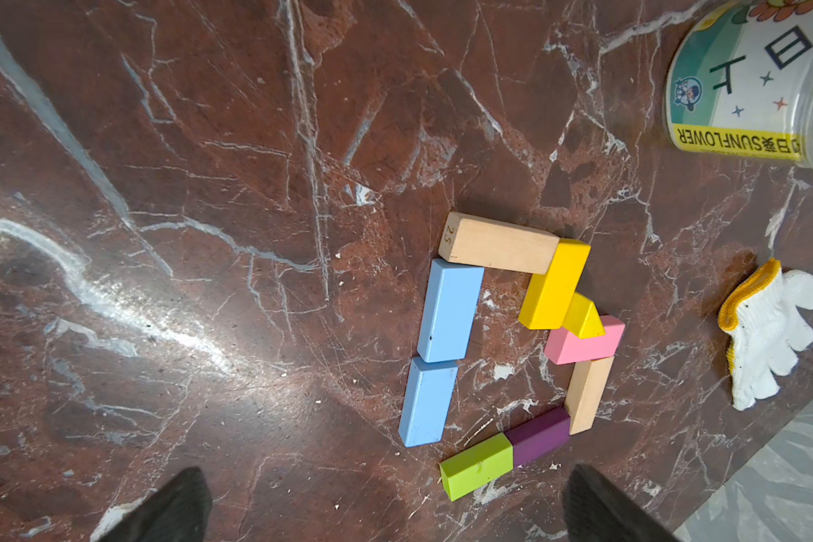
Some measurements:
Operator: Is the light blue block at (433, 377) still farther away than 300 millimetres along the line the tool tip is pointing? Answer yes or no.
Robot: No.
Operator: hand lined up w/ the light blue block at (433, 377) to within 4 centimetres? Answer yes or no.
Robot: No.
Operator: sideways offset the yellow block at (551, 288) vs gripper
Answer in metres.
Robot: 0.110 to the right
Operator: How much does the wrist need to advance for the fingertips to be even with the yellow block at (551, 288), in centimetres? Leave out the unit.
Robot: 15.1
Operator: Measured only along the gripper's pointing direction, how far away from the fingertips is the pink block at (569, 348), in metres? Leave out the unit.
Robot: 0.159
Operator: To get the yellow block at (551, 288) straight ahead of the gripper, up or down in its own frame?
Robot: down
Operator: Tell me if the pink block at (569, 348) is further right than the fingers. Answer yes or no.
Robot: Yes.
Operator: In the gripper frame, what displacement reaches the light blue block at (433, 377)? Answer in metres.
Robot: 0.030 to the right / 0.070 down / 0.121 forward
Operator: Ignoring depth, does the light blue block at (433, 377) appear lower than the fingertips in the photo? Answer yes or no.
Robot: No.
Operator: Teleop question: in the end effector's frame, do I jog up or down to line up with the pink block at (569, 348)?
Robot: down
